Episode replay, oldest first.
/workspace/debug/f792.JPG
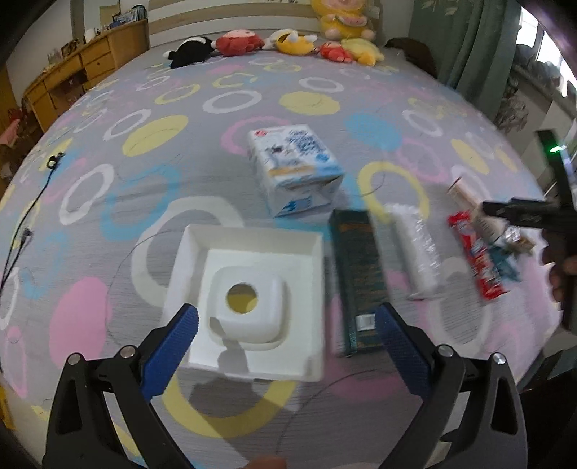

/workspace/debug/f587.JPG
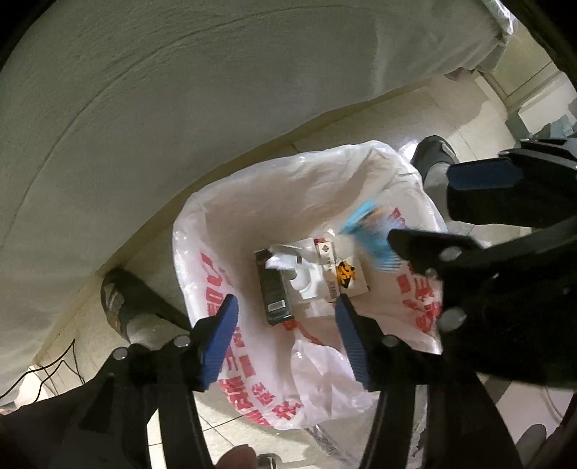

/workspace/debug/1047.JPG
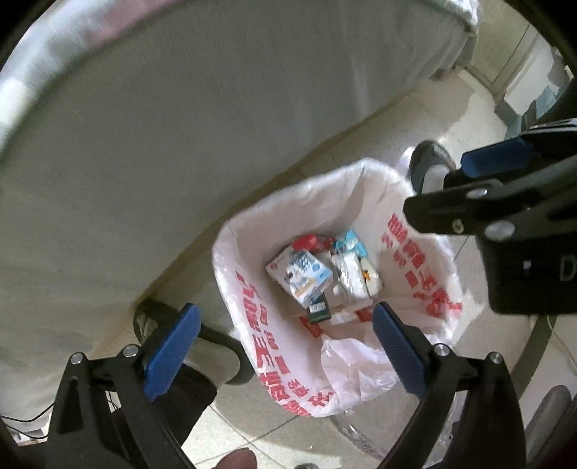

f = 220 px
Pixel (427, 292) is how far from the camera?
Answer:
226 millimeters, roughly.
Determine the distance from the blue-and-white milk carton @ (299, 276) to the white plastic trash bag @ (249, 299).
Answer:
Just about 110 millimeters.
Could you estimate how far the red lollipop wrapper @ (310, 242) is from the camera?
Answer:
Around 317 millimeters.
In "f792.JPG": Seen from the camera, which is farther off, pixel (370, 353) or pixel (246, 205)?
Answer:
Pixel (246, 205), I'd say.
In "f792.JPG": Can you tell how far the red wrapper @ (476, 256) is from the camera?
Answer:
Its depth is about 170 millimeters.
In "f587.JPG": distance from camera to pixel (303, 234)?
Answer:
About 343 millimeters from the camera.
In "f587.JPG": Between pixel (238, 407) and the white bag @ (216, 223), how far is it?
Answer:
They're about 163 millimeters apart.
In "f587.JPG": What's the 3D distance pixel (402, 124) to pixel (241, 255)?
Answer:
Somewhere around 479 millimeters.
